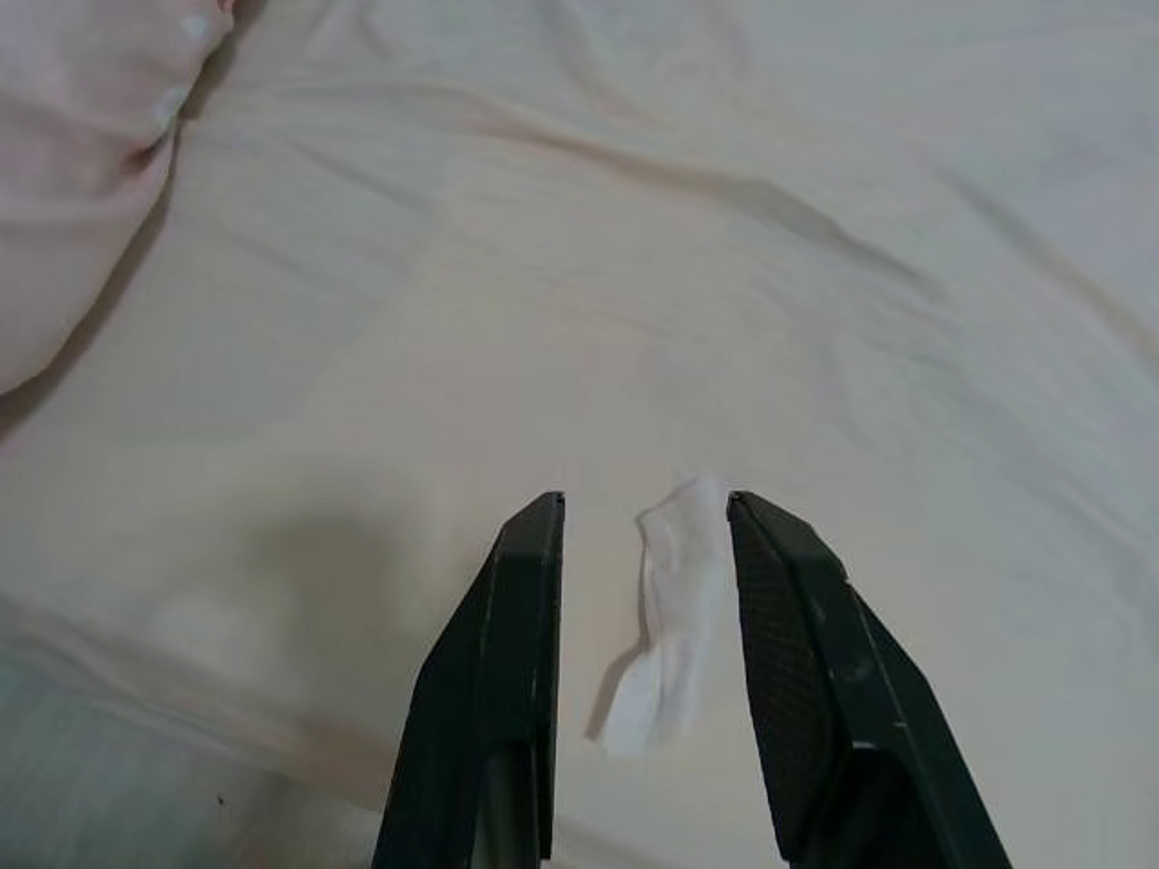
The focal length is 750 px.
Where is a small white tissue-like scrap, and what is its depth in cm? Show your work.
Location: (685, 571)
Opposite edges: (648, 749), (697, 476)
Size in the image = √((697 − 648)² + (749 − 476)²) = 277 px
Actual size ≈ 12.3 cm
Depth = focal length × actual size ÷ size in the image = 750 × 12.3 ÷ 277 = 33.3 cm
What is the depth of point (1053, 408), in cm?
39.1
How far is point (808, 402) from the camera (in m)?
0.379
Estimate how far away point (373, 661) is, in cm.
31.6
